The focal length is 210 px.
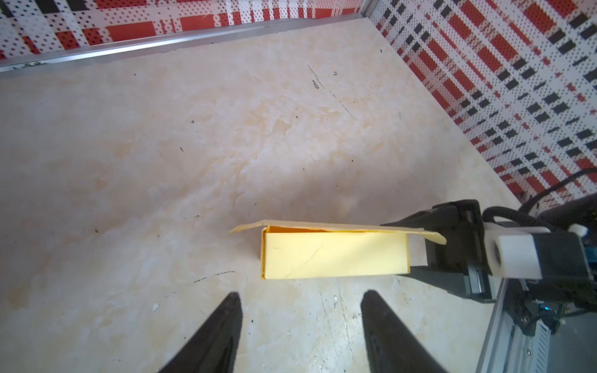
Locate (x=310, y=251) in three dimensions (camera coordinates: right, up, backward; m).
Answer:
(0.007, -0.058, -0.193)

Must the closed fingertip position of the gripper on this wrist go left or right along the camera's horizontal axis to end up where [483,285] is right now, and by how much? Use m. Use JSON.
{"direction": "right", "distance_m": 0.187}

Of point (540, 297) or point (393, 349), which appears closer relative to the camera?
point (393, 349)

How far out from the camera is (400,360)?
2.43 inches

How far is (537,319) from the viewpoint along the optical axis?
406 mm

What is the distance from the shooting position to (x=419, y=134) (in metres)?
0.536

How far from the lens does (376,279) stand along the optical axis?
0.339 metres

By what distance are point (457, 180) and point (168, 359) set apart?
633 mm

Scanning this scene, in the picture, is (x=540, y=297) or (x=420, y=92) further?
(x=420, y=92)

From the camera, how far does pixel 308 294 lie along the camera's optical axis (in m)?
0.292

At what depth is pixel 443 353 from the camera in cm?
33.5

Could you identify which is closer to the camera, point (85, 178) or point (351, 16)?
point (85, 178)

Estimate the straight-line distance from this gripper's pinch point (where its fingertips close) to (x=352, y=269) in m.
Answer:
0.116

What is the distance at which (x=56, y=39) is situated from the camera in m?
0.304

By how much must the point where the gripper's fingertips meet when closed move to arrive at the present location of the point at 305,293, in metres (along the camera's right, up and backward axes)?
(0.005, -0.090, -0.197)

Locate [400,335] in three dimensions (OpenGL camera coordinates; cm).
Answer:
(3.2, -4.6, -6.8)

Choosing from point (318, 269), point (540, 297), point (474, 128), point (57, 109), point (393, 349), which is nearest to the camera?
point (393, 349)

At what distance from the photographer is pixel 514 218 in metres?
0.205

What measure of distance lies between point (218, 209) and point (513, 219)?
13.09 inches

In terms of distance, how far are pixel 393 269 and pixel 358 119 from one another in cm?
34.1

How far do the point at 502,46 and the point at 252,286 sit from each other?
2.554 ft

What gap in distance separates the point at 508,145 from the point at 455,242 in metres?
0.602

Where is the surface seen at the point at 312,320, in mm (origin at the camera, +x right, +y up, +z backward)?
(13, -171, -282)

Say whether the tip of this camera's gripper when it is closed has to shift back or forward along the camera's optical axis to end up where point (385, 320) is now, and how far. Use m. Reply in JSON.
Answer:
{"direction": "back", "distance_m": 0.019}

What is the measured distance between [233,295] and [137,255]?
0.220m

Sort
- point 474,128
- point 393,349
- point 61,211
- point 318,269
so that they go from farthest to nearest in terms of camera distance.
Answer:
point 474,128
point 61,211
point 318,269
point 393,349

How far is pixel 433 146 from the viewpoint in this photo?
0.539 meters
